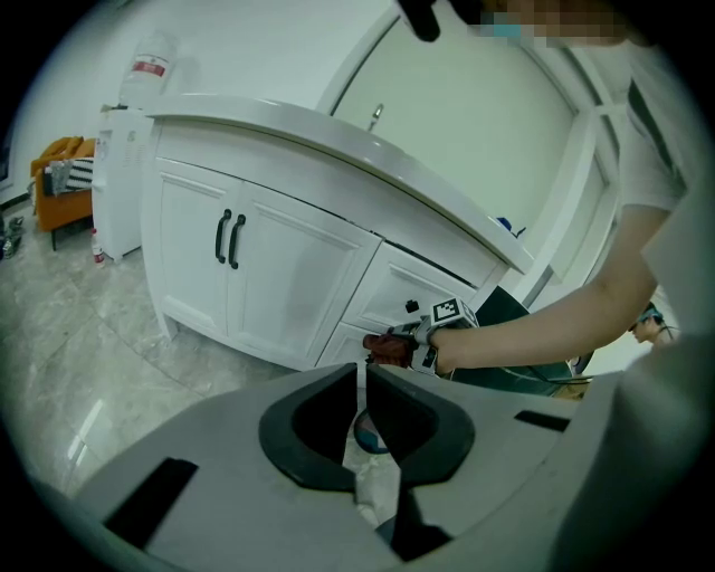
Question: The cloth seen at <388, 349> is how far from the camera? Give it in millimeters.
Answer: About 385mm

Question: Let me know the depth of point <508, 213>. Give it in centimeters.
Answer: About 71.3cm

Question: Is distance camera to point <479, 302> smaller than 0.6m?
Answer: Yes

